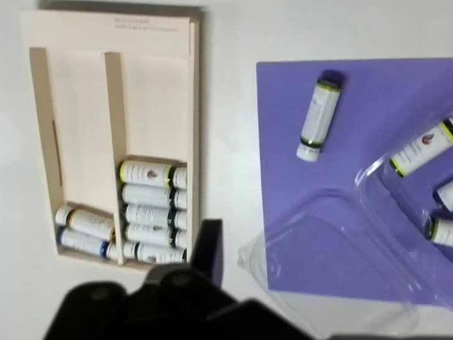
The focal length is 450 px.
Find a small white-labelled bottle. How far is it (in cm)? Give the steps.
Location: (90, 224)
Opposite edges: (55, 213), (115, 231)
Size in pixels = √((115 − 55)² + (231 − 213)²) = 63 px
True size ≈ 7.7 cm
Distance = focal length × true size ÷ size in pixels = 450 × 7.7 ÷ 63 = 55.0 cm
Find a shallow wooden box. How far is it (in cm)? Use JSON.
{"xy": [112, 60], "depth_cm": 46.1}
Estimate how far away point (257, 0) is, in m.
0.421
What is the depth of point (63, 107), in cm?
49.9
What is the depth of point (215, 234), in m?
0.144
